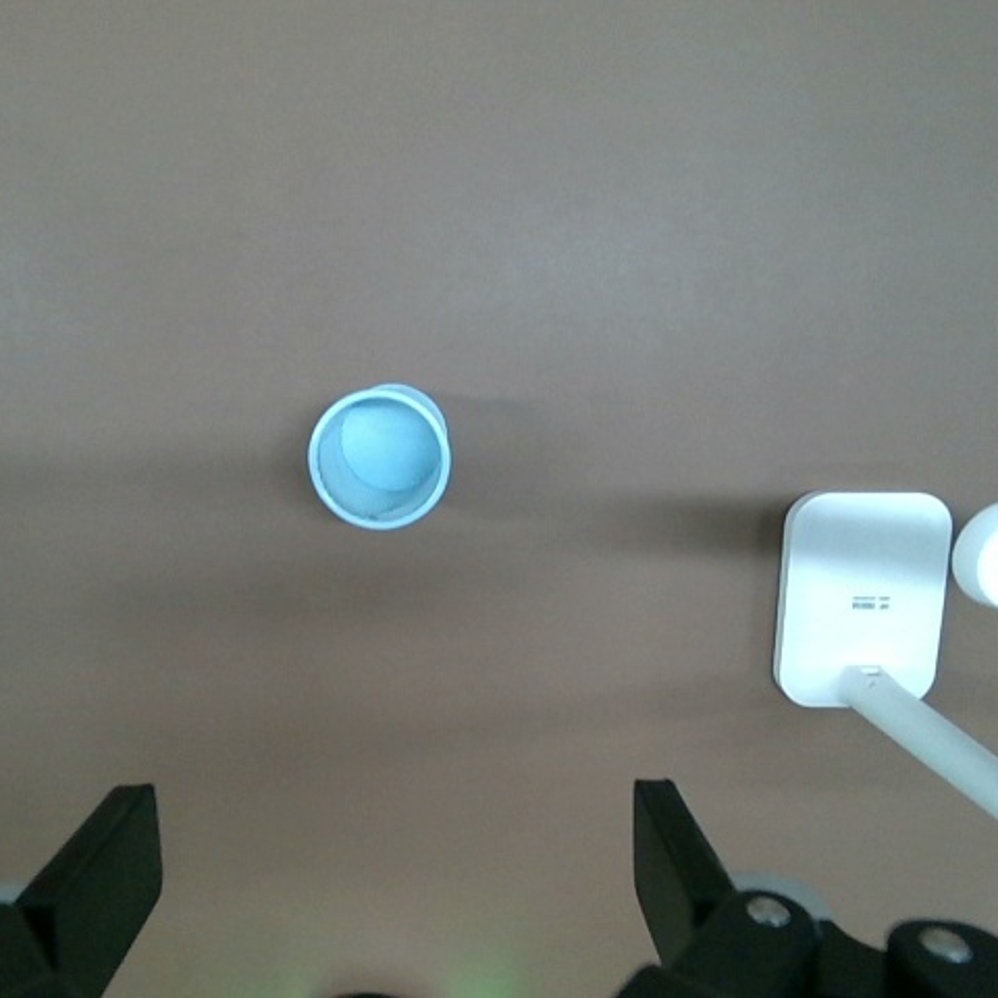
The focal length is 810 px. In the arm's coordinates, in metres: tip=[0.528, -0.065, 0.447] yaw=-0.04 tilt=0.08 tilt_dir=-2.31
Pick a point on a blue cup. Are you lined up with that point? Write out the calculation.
Blue cup: pixel (377, 456)
Where the gripper would land: (459, 477)
Offset right in the picture ≈ -0.060 m
Offset up in the picture ≈ 0.018 m
Picture right, in the arm's axes = (cos(yaw), sin(yaw)) = (cos(-0.04), sin(-0.04)) = (0.999, -0.040)
Picture up, in the arm's axes = (-sin(yaw), cos(yaw)) = (0.040, 0.999)
Move = offset right × picture right + offset up × picture up = -0.060 × (0.999, -0.040) + 0.018 × (0.040, 0.999) = (-0.059, 0.020) m
Goal = tip + move = (0.528, -0.065) + (-0.059, 0.020) = (0.469, -0.045) m
Length of the move = √((-0.059)² + 0.020²) = 0.062 m
Lined up (within 0.02 m)? 0.062 ≥ 0.02, so no
